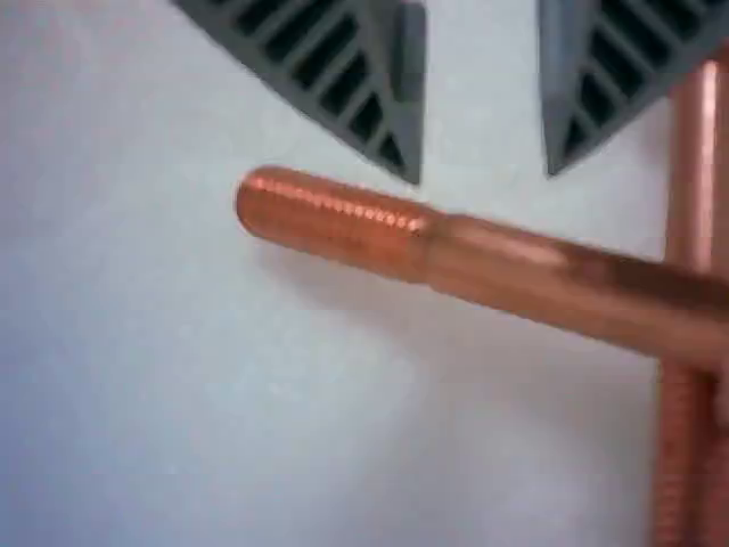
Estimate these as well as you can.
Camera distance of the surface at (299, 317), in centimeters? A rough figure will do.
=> Maybe 18 cm.
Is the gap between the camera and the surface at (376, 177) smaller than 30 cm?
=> Yes
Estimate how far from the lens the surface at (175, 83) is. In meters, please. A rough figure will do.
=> About 0.14 m.
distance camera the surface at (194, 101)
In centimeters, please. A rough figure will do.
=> 15 cm.
